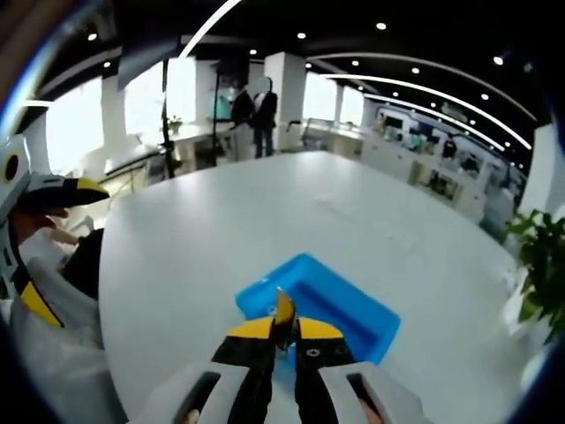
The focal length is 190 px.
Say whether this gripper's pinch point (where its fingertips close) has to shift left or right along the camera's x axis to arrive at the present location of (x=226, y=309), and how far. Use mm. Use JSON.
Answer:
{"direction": "left", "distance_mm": 88}

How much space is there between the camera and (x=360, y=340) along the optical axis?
0.205 metres

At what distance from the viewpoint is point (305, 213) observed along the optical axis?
0.469 metres

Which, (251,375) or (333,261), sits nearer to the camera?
(251,375)

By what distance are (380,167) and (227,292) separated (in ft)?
8.443

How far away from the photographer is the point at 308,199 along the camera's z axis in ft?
1.756

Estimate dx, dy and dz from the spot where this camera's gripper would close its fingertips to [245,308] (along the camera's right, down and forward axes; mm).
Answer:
(-50, 38, 77)

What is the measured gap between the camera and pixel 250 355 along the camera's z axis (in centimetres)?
6.1

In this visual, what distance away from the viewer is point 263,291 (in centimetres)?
23.2

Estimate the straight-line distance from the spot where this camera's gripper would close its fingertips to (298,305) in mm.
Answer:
139

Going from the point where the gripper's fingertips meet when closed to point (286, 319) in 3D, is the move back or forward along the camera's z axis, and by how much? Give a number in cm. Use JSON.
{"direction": "back", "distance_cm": 3.6}

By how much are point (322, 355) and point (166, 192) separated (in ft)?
2.108

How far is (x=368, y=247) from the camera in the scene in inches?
14.71

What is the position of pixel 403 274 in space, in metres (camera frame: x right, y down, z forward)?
(0.236, 0.099, 0.311)

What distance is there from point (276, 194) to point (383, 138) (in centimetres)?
492.9

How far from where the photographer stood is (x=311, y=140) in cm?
239.6

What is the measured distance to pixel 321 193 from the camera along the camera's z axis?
0.572m

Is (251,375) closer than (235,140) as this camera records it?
Yes

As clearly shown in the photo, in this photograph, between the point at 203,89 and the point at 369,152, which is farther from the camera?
the point at 203,89

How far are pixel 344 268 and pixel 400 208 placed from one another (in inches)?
15.25

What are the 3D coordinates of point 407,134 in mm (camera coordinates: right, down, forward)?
(3247, -2387, 3740)

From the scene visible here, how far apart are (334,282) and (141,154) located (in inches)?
32.52

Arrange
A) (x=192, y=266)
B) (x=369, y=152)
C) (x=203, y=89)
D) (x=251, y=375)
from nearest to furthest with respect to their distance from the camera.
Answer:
(x=251, y=375) < (x=192, y=266) < (x=369, y=152) < (x=203, y=89)

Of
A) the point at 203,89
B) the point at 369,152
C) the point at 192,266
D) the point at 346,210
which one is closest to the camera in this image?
the point at 192,266

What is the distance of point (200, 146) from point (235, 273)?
7.844ft

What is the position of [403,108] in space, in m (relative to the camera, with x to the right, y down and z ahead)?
(3.490, -3.419, 3.845)

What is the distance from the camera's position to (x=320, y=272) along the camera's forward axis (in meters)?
0.259
